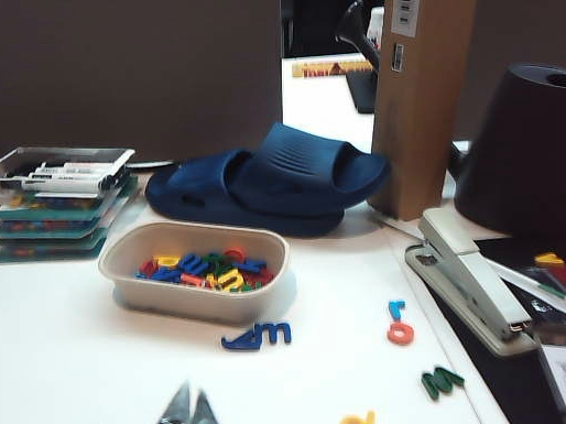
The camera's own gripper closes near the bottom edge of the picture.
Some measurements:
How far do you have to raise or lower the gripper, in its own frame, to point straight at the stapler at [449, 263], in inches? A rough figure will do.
Down by 8 in
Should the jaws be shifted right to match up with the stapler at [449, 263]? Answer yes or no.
Yes
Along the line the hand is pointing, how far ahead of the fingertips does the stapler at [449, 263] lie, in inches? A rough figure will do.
About 13 in
